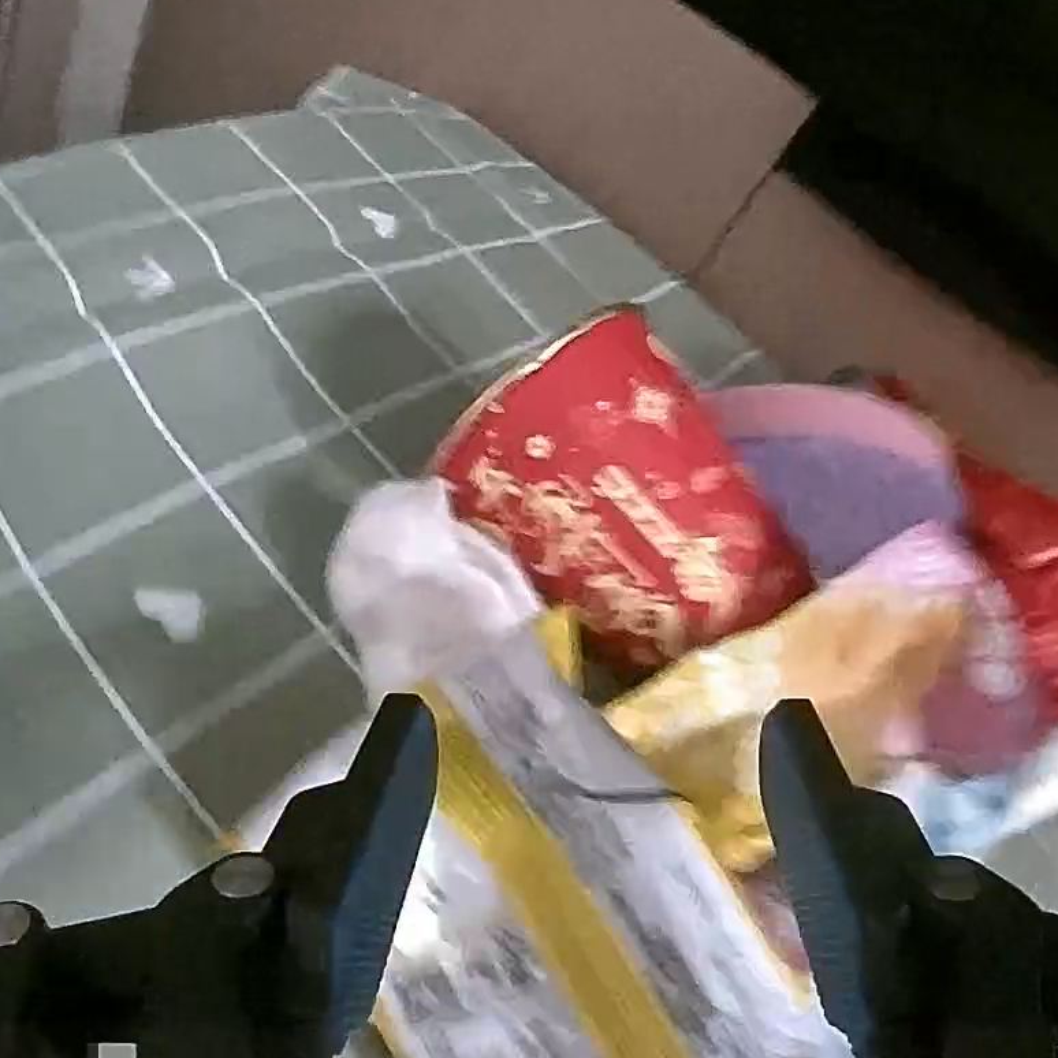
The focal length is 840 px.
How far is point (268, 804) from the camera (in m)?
0.139
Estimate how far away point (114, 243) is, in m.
0.209
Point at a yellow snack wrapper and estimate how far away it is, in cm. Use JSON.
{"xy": [587, 1005], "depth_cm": 11.6}
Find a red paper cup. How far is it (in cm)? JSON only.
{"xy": [593, 462], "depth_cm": 17.7}
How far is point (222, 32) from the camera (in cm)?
48.1
